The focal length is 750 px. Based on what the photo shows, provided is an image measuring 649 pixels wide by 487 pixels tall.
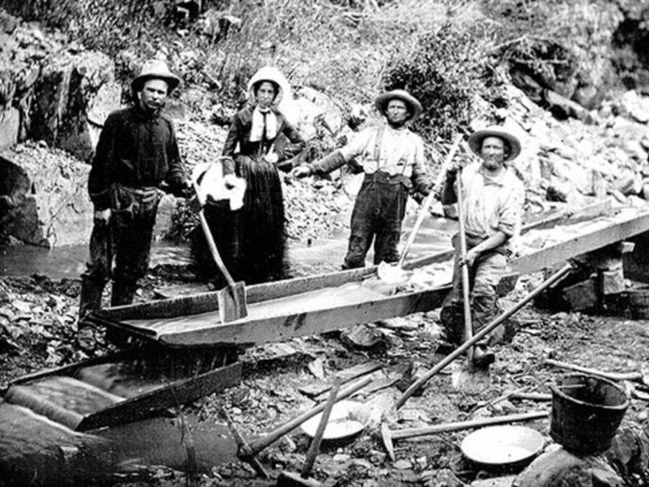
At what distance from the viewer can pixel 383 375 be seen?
6115 millimetres

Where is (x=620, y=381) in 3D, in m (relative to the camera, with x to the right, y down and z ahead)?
(2.15, 1.00, 5.48)

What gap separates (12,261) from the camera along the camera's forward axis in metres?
7.76

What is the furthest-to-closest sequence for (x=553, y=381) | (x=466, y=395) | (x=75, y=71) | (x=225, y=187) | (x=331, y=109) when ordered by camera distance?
1. (x=331, y=109)
2. (x=75, y=71)
3. (x=225, y=187)
4. (x=466, y=395)
5. (x=553, y=381)

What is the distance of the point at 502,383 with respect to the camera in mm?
6064

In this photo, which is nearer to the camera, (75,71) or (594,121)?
(75,71)

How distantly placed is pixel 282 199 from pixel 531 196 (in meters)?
8.58

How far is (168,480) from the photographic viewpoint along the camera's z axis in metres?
4.20

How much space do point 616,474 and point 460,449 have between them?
1106 mm

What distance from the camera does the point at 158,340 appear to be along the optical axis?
4566 millimetres

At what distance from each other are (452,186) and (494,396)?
6.06 ft

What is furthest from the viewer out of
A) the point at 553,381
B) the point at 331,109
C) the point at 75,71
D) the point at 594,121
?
the point at 594,121

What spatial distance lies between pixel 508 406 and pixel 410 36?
454 inches

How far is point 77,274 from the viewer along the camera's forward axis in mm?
7764

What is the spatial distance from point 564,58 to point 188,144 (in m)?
12.2

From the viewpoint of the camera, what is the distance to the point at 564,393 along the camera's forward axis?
13.1ft

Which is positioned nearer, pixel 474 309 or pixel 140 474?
pixel 140 474

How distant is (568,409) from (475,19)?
15567mm

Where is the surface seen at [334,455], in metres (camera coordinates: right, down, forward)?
(0.06, 1.31, 4.65)

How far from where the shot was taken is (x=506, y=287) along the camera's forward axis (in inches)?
264

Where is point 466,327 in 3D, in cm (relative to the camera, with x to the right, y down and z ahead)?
(111, 66, 591)

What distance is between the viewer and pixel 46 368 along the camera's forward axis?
540 centimetres

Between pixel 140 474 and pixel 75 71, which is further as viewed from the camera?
pixel 75 71
